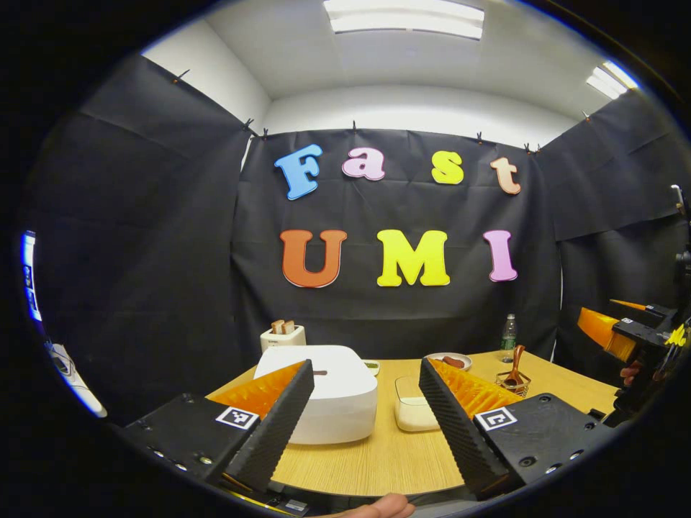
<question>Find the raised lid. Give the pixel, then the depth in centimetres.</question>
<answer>This photo doesn't show any raised lid.</answer>
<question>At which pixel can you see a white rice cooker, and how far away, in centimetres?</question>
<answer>(x=330, y=392), 30.7 centimetres</answer>
